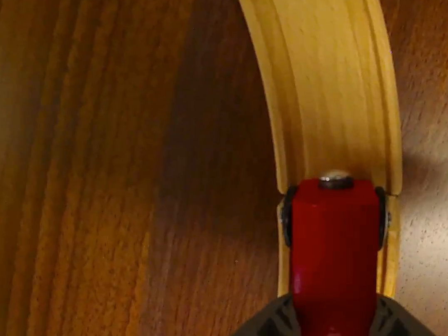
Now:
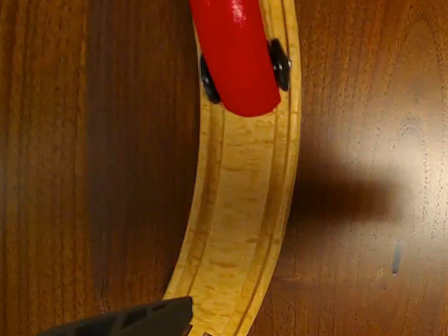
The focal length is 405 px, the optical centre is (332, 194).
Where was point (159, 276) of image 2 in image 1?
out of view
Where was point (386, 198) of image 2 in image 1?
out of view
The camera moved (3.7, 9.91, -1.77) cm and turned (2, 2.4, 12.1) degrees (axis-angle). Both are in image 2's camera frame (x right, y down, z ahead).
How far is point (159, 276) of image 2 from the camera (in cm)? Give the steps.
Same point in image 1: out of view, so can't triangulate
Depth ≈ 18.1 cm
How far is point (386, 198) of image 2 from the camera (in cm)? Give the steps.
Same point in image 1: out of view, so can't triangulate
Depth ≈ 17.9 cm
